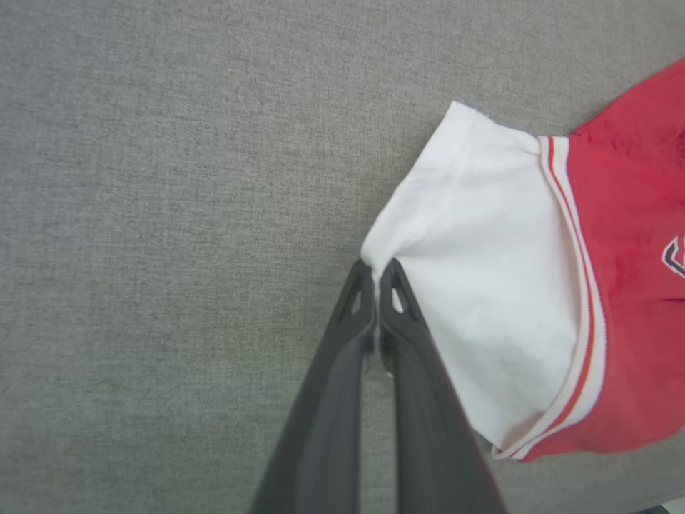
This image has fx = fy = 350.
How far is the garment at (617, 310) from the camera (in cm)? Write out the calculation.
Real size ≈ 16.0 cm
Edges: (576, 129), (648, 443)
Size in pixels = √((648 − 576)² + (443 − 129)²) = 322 px
Depth = focal length × real size / size in pixels = 350 × 16.0 / 322 = 17.4 cm
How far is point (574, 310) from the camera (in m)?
0.148
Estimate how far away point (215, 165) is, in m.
0.132
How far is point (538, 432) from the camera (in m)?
0.146
